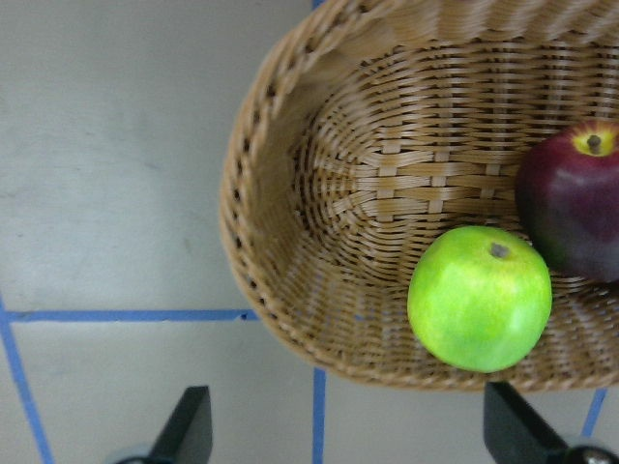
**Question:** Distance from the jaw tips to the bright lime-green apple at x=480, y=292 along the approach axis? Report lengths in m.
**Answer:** About 0.08 m

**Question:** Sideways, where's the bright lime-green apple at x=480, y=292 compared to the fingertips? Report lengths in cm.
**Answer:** 8 cm to the right

